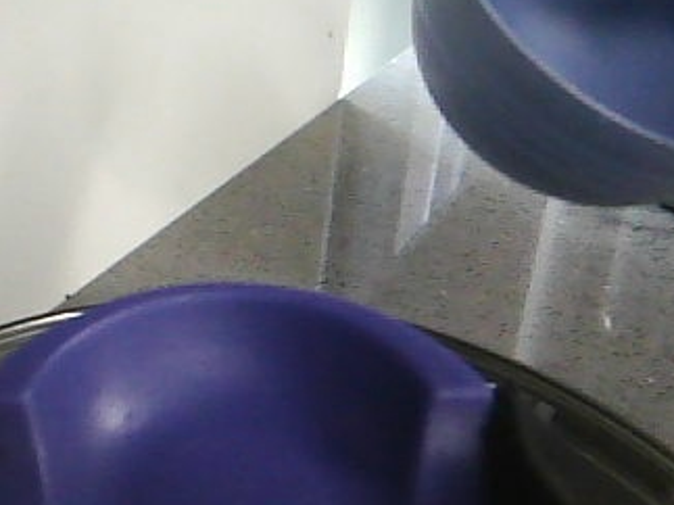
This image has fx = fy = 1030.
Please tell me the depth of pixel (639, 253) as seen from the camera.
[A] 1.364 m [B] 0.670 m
[B] 0.670 m
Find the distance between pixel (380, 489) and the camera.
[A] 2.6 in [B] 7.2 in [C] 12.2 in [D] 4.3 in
[D] 4.3 in
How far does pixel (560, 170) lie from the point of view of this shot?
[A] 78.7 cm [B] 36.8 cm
[B] 36.8 cm
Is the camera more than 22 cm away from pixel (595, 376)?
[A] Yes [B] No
[A] Yes
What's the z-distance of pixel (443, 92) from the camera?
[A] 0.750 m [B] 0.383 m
[B] 0.383 m
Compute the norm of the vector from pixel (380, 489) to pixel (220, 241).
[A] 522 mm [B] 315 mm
[A] 522 mm
